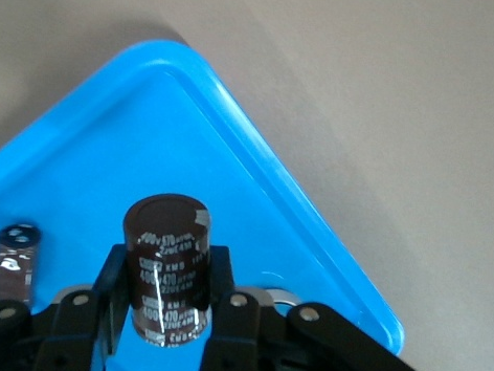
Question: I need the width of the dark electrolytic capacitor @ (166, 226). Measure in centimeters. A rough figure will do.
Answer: about 3 centimetres

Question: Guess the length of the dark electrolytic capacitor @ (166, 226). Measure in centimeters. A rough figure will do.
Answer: about 5 centimetres

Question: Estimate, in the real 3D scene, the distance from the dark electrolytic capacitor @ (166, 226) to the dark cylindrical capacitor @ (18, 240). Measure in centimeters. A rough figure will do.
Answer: about 18 centimetres

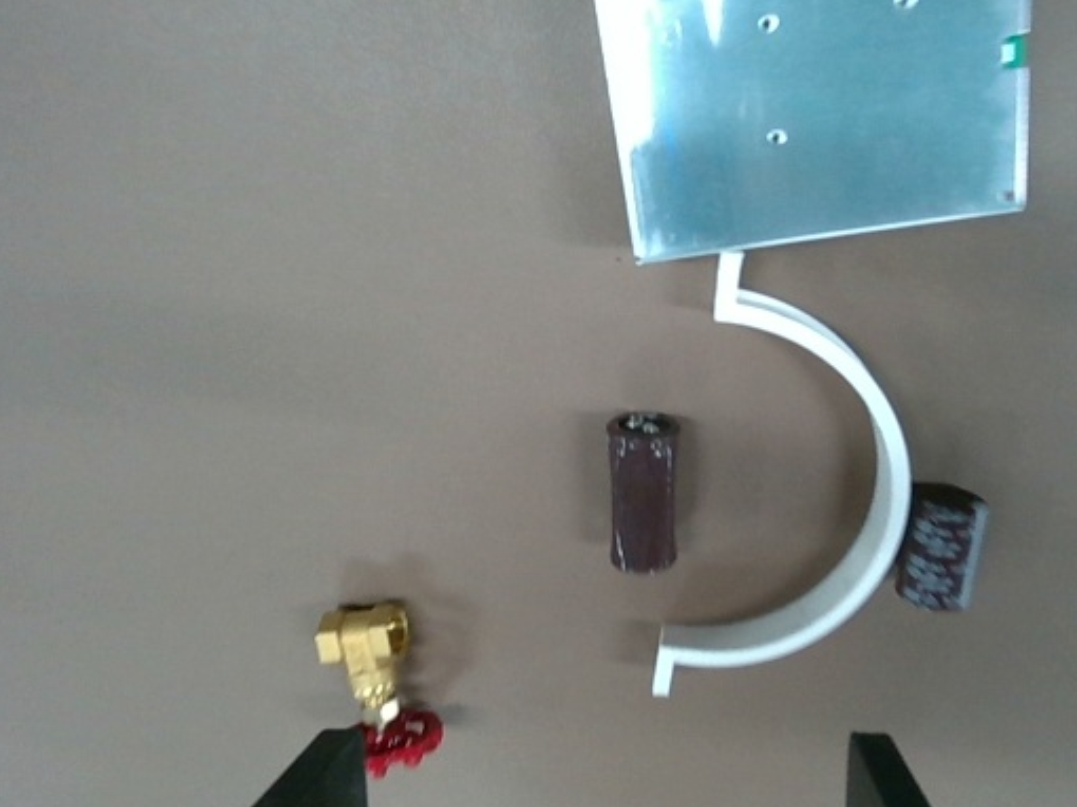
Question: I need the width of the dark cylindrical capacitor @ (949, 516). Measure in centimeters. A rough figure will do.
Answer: about 3 centimetres

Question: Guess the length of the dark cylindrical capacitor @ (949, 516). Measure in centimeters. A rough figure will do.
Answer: about 5 centimetres

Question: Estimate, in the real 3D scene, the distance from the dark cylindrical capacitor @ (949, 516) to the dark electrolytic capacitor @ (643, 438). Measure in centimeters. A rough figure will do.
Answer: about 13 centimetres

